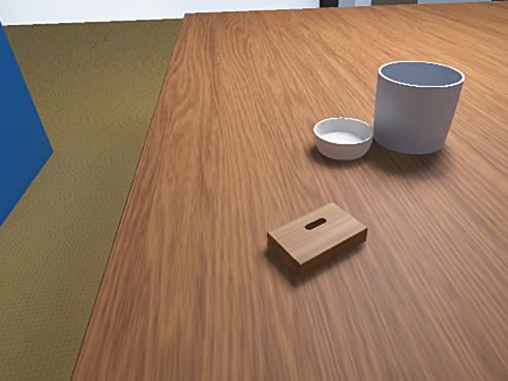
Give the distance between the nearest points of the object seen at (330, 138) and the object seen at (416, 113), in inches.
0.4

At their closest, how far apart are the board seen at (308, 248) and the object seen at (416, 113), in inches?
5.4

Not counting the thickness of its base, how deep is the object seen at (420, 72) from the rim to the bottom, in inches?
2.8

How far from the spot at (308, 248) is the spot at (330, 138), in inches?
7.7

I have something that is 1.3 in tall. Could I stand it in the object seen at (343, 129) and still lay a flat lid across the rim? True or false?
false

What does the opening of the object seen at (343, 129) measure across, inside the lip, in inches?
2.5

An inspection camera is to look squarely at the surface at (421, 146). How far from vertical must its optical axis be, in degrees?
85

